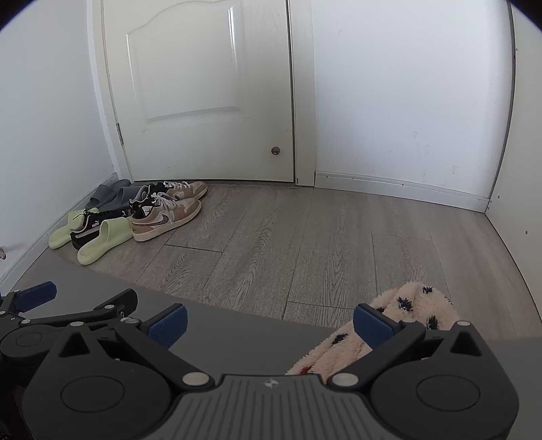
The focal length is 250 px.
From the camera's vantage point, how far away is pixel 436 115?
0.653 metres

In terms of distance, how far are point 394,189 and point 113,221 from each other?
3.254 feet

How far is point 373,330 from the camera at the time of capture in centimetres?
10.3

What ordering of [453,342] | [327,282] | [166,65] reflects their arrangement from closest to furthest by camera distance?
[453,342], [327,282], [166,65]

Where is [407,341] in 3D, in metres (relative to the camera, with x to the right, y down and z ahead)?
(0.044, 0.032, 0.069)

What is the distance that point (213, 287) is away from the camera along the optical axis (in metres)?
0.561

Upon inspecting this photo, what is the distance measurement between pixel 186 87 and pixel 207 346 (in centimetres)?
85.9

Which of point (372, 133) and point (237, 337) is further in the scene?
point (372, 133)

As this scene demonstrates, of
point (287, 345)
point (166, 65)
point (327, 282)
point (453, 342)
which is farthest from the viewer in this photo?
point (166, 65)

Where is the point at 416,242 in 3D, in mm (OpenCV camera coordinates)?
(428, -3, 664)

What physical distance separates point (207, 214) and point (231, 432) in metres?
0.814

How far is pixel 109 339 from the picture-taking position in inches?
2.83

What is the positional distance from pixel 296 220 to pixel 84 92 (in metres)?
1.089

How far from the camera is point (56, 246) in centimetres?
69.2

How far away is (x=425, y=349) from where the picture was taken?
7.3 centimetres

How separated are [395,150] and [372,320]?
2.834ft

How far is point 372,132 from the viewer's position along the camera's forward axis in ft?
2.491

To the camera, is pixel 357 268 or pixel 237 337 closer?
pixel 237 337

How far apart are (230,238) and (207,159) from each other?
0.426 m

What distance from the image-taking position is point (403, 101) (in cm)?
66.2

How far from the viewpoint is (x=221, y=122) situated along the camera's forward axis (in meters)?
0.837

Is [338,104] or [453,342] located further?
[338,104]

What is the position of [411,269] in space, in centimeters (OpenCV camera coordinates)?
(35.8, 6.7, 57.8)
